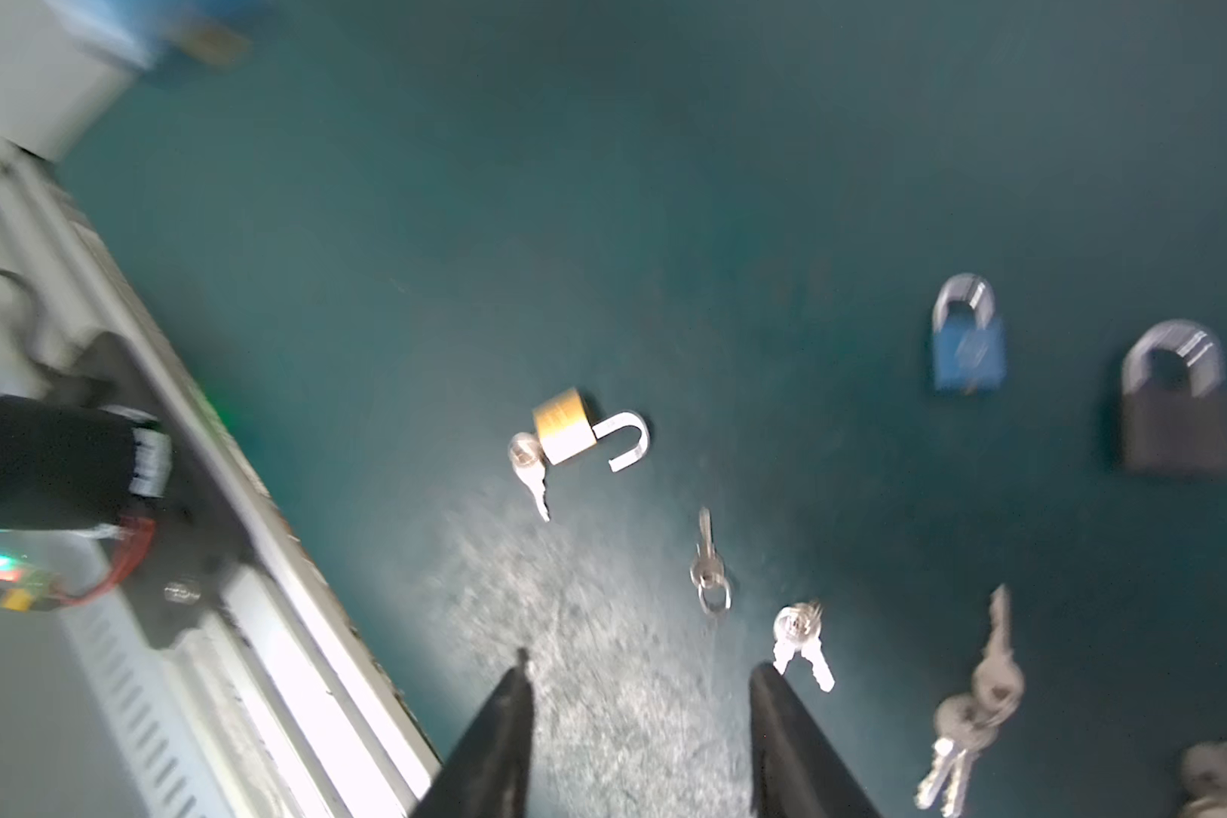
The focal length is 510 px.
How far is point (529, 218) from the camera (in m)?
0.285
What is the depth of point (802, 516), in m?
0.221
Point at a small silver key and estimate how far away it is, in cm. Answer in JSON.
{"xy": [964, 738], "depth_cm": 18.9}
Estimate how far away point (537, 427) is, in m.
0.257
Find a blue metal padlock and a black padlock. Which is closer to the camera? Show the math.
Blue metal padlock: at (970, 349), depth ≈ 21.0 cm
Black padlock: at (1181, 424), depth ≈ 18.7 cm
Comparison: 18.7 < 21.0
Answer: black padlock
